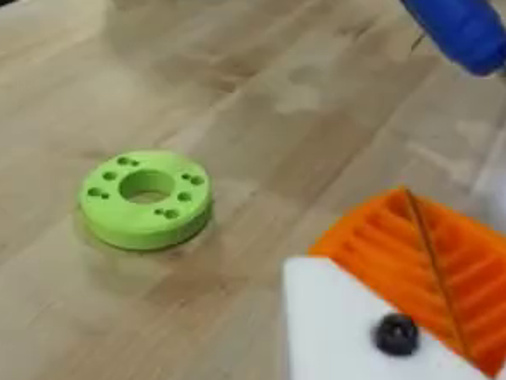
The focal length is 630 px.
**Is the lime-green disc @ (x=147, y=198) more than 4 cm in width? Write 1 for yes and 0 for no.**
1

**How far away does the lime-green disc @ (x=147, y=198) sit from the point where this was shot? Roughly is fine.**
Roughly 18 in

